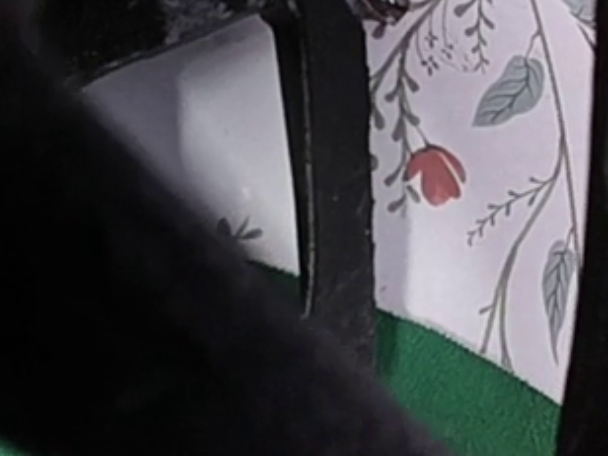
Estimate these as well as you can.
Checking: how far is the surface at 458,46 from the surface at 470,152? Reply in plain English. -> The estimated distance from the surface at 470,152 to the surface at 458,46 is 23 millimetres.
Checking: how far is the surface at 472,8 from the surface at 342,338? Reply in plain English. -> The estimated distance from the surface at 342,338 to the surface at 472,8 is 76 millimetres.
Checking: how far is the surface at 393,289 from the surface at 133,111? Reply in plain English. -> The estimated distance from the surface at 133,111 to the surface at 393,289 is 55 millimetres.
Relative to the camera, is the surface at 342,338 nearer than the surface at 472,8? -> Yes
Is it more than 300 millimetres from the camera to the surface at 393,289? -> No
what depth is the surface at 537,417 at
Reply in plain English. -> The distance between the lens and the surface at 537,417 is 117 millimetres.
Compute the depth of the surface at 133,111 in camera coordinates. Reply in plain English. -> The picture puts the surface at 133,111 at a depth of 112 millimetres.
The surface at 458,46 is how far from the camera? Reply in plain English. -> The surface at 458,46 appears at a camera distance of 131 millimetres.
